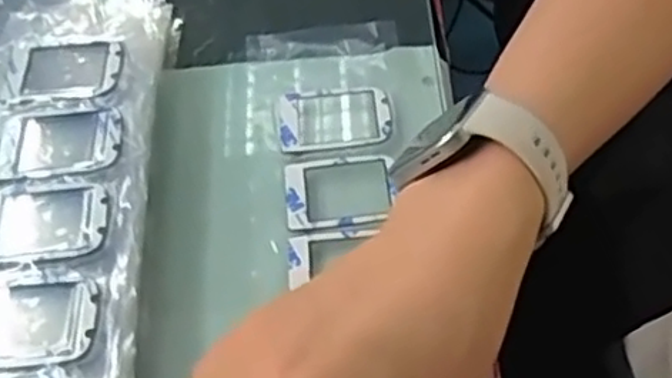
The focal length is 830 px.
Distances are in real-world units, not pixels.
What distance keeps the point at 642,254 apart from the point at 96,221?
0.974ft

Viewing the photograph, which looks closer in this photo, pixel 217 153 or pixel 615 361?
pixel 217 153

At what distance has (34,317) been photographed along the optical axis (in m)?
0.300

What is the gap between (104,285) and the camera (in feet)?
1.003

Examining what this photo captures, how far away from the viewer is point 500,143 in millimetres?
277

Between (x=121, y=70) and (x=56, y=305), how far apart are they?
116mm

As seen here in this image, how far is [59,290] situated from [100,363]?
3.5cm

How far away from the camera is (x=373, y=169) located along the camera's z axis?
370 mm

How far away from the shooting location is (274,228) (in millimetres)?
360

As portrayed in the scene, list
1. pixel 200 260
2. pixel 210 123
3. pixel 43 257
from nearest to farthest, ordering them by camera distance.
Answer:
1. pixel 43 257
2. pixel 200 260
3. pixel 210 123

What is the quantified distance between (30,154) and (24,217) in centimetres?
3.5

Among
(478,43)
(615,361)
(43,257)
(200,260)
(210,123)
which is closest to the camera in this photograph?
(43,257)

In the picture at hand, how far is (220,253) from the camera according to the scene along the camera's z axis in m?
0.356

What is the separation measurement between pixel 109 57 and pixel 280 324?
0.590ft

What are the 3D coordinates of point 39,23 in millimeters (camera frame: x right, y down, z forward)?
(-140, -78, 392)

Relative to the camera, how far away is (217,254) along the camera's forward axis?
0.355 metres

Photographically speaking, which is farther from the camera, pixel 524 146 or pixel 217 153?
pixel 217 153

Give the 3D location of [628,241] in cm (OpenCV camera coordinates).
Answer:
(16.2, 2.9, 45.8)

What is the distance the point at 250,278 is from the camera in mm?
348

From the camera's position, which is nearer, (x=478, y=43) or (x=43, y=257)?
(x=43, y=257)

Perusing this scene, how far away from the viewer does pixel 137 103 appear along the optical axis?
36.3cm

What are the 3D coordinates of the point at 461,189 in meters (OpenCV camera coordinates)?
(0.041, 0.000, 0.272)

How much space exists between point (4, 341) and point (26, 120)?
10.3 centimetres
